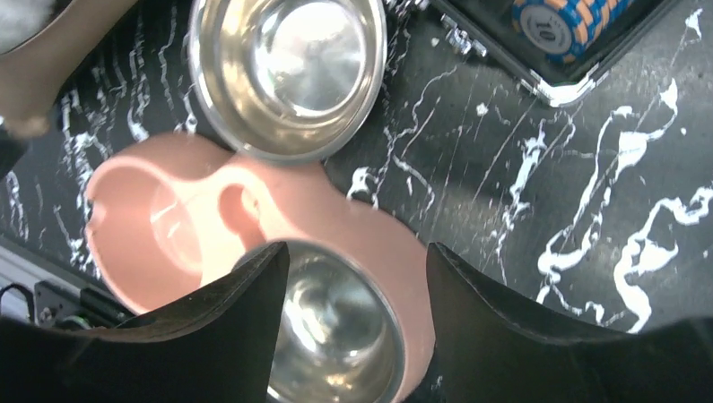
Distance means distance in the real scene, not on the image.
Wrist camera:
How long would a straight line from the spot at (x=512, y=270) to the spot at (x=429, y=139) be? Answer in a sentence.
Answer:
As the crow flies, the spot at (x=512, y=270) to the spot at (x=429, y=139) is 98 millimeters.
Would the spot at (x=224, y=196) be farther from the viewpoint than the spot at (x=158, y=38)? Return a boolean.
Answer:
false
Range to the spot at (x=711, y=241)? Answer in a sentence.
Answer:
The camera sees the spot at (x=711, y=241) at a depth of 196 millimeters.
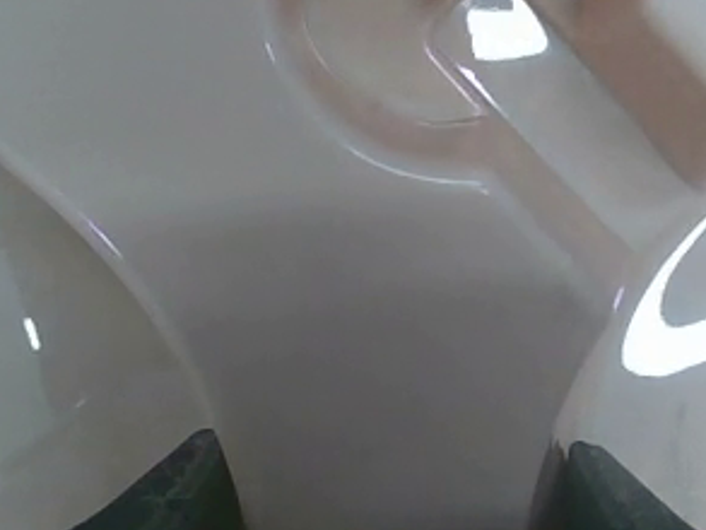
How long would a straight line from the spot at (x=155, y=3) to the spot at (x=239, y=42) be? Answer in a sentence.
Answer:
As the crow flies, the spot at (x=155, y=3) to the spot at (x=239, y=42) is 9 millimeters.
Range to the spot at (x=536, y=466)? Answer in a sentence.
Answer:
The camera sees the spot at (x=536, y=466) at a depth of 122 millimeters.
